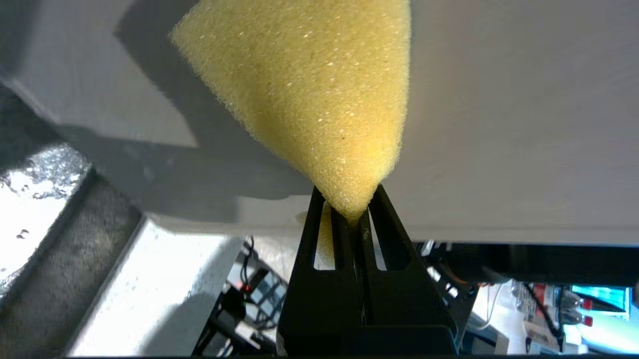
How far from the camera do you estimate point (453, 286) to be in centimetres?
47.2

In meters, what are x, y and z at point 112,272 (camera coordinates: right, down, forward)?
(-0.168, 0.073, 0.260)

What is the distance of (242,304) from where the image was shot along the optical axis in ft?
2.847

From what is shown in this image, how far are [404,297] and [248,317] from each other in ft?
2.910

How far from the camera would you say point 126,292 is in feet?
0.874

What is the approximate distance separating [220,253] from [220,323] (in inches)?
20.91

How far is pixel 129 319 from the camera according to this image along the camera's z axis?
269 millimetres

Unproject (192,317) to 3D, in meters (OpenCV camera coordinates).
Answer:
(-0.123, 0.131, 0.311)

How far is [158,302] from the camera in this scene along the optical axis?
28.6cm

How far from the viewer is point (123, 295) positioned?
0.265 meters

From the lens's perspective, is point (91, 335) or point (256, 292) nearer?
point (91, 335)

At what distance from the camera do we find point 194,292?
12.23 inches

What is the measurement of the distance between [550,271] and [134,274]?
425mm

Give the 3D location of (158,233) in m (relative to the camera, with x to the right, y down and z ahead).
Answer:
(-0.142, 0.044, 0.283)

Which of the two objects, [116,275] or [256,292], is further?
[256,292]

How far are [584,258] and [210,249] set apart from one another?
0.392m

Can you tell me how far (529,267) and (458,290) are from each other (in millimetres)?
122

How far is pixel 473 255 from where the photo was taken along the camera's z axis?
43.2 cm

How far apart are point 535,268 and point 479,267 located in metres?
0.071

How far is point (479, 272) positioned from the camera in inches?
16.90

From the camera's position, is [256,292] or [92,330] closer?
[92,330]
